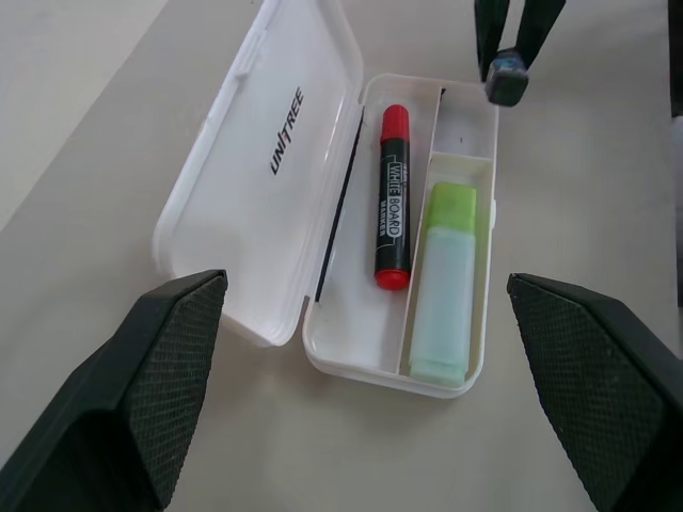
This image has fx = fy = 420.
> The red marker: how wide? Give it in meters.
0.015 m wide.
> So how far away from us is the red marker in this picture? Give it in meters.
Its depth is about 0.211 m.
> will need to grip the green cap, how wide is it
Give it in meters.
Something like 0.024 m.
